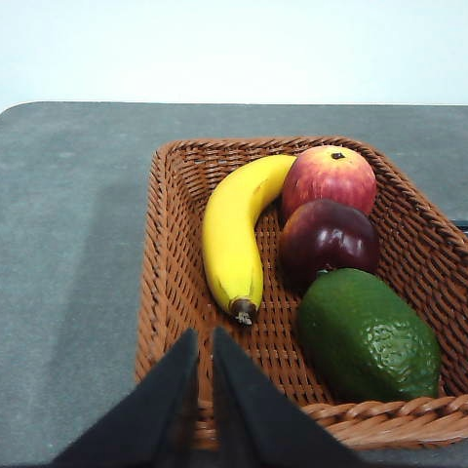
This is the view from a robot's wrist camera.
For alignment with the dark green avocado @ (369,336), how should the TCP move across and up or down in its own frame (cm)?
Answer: Right: 7.7 cm, down: 4.9 cm.
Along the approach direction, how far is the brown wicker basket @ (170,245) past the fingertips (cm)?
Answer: 14.5 cm.
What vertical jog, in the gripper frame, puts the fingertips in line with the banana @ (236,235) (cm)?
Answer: Down: 3.4 cm.
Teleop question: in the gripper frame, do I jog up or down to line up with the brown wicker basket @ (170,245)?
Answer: Down.
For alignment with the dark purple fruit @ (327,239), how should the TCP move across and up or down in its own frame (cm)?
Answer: Right: 7.5 cm, down: 2.9 cm.
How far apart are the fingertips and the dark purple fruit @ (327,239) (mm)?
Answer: 173 mm.
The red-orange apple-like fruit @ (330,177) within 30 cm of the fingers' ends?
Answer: Yes.
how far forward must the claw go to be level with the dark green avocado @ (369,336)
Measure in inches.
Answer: 3.0 in.
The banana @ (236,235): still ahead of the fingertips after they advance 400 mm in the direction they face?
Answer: No.
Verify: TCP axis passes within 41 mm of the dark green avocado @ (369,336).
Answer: No.
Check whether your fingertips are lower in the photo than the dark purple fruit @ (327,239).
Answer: Yes.
